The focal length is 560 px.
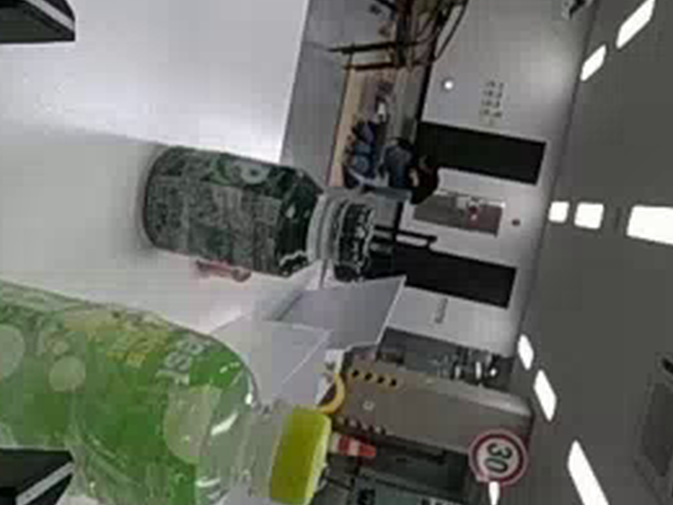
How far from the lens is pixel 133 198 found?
1.051ft

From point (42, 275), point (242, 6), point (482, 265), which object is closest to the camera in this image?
point (42, 275)

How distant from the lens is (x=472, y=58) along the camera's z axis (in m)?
7.936

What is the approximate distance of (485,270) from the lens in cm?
890.6

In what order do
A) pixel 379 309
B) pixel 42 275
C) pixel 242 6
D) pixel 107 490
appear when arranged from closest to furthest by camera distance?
pixel 107 490 → pixel 42 275 → pixel 242 6 → pixel 379 309

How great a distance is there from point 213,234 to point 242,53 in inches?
6.84

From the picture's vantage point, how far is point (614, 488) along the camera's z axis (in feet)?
14.357

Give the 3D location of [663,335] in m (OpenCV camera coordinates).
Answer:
(2.451, 0.619, 4.133)

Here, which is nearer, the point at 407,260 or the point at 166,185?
the point at 166,185

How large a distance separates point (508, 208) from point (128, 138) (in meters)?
8.770

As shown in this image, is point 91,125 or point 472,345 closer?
point 91,125

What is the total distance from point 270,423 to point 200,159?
0.192m

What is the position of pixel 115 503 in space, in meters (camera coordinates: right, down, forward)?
(-0.068, 0.077, 0.173)

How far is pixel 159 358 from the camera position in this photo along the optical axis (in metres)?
0.173

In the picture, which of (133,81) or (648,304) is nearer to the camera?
(133,81)

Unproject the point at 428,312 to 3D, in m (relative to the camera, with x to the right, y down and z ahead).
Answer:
(1.517, 0.976, 9.222)

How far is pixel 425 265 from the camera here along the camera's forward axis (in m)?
9.062

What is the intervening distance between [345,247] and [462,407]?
7790 millimetres

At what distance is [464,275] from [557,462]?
11.856 ft

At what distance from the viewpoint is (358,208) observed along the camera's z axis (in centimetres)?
31.9

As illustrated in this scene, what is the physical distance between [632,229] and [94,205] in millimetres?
5736

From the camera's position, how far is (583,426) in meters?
5.388

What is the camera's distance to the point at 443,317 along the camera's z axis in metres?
9.194
